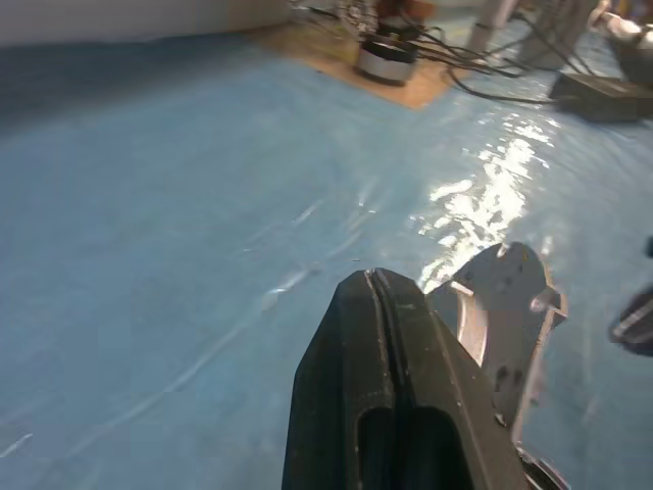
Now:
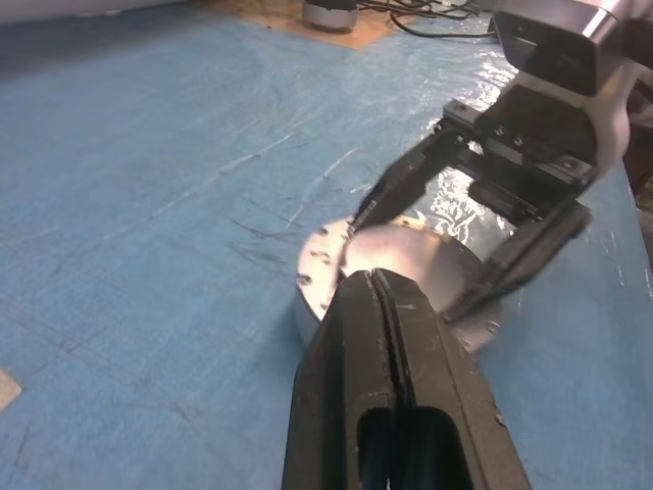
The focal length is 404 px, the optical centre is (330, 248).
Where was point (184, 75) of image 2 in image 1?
[224, 131]
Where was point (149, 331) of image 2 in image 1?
out of view
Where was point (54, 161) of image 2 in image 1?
[56, 265]
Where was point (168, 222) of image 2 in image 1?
[202, 395]
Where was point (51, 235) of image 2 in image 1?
[34, 412]
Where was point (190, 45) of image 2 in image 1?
[231, 89]
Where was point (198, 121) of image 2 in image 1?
[240, 207]
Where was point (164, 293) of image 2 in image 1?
out of view
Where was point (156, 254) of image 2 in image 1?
[184, 466]
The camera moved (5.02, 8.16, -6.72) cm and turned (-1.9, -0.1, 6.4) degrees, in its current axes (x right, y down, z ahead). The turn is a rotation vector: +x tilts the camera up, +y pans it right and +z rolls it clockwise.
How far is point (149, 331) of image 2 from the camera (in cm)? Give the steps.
Same point in image 1: out of view, so can't triangulate
Depth by eye: about 18.7 cm
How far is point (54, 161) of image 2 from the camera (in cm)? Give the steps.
Same point in image 1: (56, 265)
Lens distortion: small
With the camera's turn undone = (56, 265) rotated by (1.9, 0.1, -6.4) degrees = (60, 282)
Shift in y = 282 - 161 = 121 px
Pixels from centre = 282 - 248 = 34 px
Depth = (focal length * move down - pixels from centre * move ahead) / shift = (404 * 8.16 - 34 * (-6.72)) / 121 = (3296.64 - (-228.48)) / 121 = 3525.12 / 121 = 29.1 cm
